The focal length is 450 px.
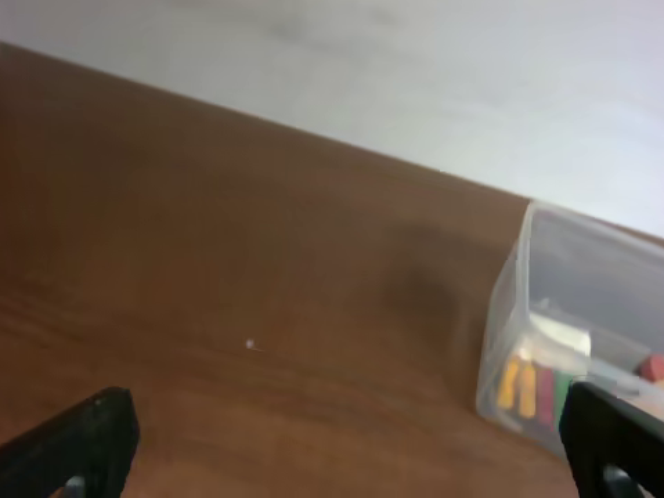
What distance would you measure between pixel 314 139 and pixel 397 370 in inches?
14.84

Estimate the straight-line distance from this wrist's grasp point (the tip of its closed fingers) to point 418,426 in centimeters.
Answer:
23.2

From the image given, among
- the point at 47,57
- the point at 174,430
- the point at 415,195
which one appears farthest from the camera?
the point at 47,57

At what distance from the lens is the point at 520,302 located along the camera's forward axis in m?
0.28

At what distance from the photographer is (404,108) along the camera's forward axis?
59.1cm

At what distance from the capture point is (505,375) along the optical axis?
0.953ft

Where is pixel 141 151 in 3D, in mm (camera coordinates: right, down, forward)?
(-206, -106, 496)

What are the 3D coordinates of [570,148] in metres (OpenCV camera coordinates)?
(0.316, -0.133, 0.577)

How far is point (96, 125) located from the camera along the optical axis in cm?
51.9

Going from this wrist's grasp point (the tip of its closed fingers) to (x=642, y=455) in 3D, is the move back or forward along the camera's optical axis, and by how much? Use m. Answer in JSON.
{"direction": "back", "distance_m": 0.027}

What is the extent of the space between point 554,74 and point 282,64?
339 mm

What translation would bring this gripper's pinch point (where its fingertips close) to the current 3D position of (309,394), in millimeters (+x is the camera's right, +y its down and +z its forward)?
(-19, 65, 210)

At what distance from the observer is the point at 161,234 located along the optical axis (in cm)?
39.9

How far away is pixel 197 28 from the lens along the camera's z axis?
581 millimetres

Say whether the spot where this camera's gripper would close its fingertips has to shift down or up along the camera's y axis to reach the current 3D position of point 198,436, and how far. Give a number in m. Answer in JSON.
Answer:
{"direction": "down", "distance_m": 0.077}

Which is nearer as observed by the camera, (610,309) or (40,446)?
(40,446)

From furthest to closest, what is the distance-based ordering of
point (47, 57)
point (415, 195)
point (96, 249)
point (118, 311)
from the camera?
point (47, 57) → point (415, 195) → point (96, 249) → point (118, 311)

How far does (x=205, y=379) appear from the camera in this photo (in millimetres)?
298

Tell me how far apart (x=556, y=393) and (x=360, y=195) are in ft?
1.02

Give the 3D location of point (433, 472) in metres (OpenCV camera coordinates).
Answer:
(0.064, 0.141, 0.279)

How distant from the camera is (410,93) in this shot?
578 millimetres

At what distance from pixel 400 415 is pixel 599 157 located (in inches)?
18.55

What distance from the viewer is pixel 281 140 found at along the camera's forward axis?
0.59m

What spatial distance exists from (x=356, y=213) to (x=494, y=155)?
24.1 cm

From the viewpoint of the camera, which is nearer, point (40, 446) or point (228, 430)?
point (40, 446)

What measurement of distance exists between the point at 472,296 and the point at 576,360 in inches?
6.53

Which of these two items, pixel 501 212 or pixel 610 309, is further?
pixel 501 212
